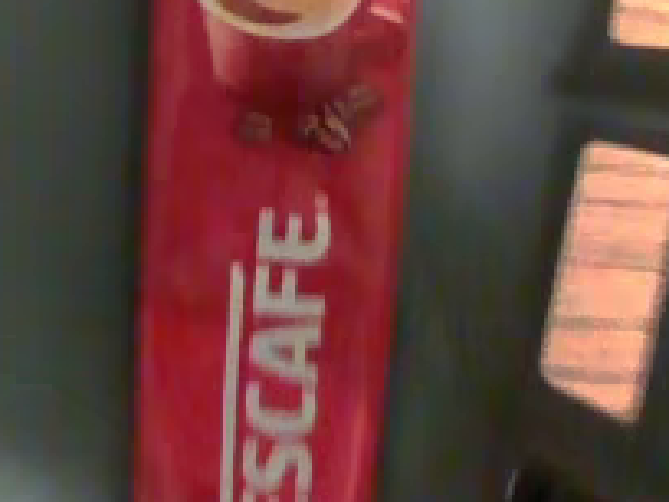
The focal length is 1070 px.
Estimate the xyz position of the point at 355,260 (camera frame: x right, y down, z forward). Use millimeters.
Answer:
(2, 1, 115)

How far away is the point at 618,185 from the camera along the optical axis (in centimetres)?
11.5

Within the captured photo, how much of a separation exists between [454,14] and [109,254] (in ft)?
0.151

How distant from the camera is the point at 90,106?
0.110 metres

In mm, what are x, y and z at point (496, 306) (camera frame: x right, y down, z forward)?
(17, 6, 124)

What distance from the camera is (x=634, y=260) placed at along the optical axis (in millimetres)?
114

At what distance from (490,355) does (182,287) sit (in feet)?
0.118

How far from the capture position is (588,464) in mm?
117

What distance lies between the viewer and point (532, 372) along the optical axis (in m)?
0.122

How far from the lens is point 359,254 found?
4.51 inches

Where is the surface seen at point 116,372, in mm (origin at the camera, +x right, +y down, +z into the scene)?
(-24, 13, 118)

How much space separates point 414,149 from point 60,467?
53 millimetres

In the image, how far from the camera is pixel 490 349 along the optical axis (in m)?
0.125

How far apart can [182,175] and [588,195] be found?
4.2 centimetres

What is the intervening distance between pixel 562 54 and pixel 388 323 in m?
0.035

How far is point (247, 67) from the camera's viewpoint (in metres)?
0.107

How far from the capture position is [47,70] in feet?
0.351
